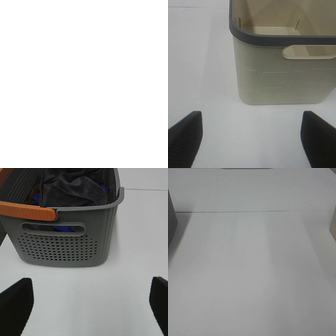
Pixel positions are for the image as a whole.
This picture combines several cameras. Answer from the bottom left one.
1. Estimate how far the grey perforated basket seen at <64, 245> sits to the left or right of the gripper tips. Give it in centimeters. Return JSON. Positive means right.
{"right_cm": -5.3}
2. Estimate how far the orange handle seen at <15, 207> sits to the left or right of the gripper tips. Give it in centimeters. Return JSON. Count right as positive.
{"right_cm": -12.1}
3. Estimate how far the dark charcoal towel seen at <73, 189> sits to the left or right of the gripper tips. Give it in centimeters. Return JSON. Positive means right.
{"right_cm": -4.8}
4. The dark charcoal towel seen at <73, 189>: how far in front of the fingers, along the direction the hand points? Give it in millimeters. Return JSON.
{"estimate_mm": 429}
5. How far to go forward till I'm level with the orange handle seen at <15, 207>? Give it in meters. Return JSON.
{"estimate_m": 0.188}
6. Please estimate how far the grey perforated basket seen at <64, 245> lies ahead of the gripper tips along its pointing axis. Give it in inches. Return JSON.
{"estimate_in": 9.4}
